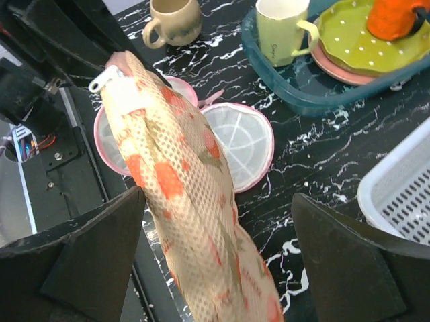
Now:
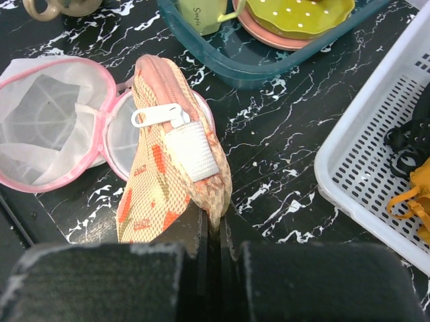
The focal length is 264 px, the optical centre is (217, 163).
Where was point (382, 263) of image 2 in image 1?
on the gripper
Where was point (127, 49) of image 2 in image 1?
[211, 73]
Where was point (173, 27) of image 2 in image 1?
[251, 58]
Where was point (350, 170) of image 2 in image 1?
[404, 206]
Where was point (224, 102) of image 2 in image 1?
[287, 125]
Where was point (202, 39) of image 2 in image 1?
[274, 70]
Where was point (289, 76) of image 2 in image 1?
[353, 108]
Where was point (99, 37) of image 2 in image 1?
[191, 63]
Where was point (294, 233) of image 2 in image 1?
hidden
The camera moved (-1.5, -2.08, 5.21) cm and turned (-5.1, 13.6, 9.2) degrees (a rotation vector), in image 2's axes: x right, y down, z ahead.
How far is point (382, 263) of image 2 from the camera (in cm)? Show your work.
Same point in image 1: it moves with the camera, so can't triangulate
Depth by eye: about 3.2 cm
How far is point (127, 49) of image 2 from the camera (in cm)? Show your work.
Same point in image 1: (211, 73)
Lens distortion: small
Without the rotation = (211, 73) rotated by (5.1, -13.6, -9.2) degrees = (128, 49)
Parallax in x = 128 - 127 = 1 px, too small to triangulate
Depth by eye: about 43.5 cm
